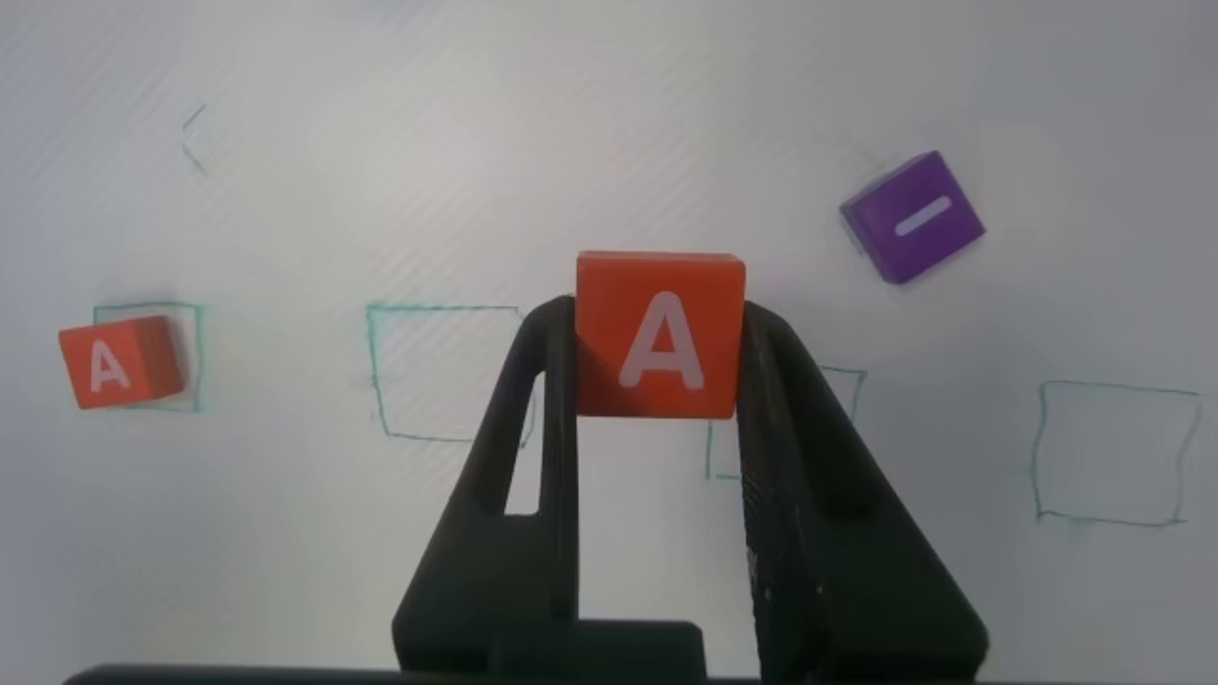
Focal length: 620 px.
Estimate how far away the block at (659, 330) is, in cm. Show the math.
Real span ≈ 3.0 cm
Endpoints: (657, 418), (661, 254)
Apparent span = √((661 − 657)² + (418 − 254)²) = 164 px
Depth = focal length × real span ÷ apparent span = 620 × 3.0 ÷ 164 = 11.3 cm
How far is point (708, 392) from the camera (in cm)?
11.5
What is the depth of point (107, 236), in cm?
22.4
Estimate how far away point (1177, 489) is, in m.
0.206
